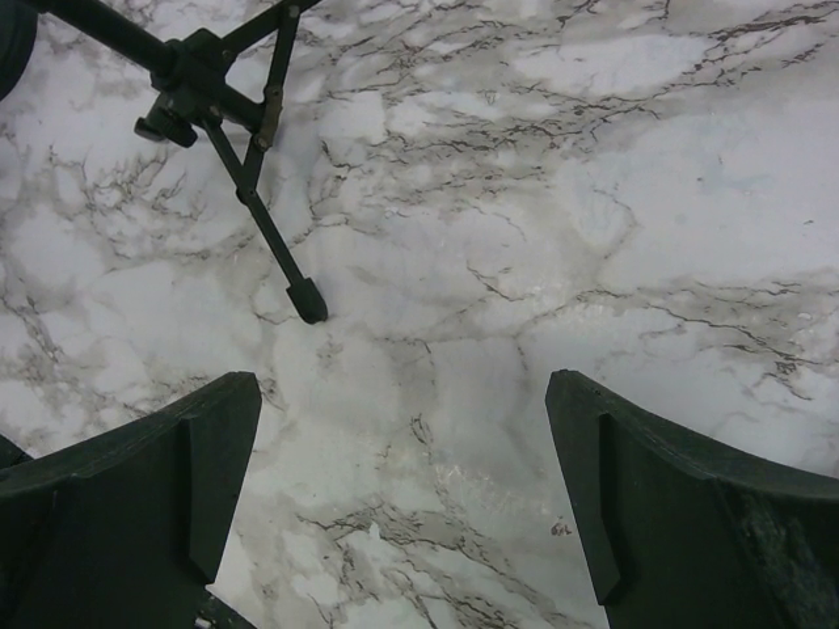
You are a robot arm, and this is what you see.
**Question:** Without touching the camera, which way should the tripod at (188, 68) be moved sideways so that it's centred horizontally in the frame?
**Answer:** Right

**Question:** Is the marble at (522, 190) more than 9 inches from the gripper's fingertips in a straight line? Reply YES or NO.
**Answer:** NO

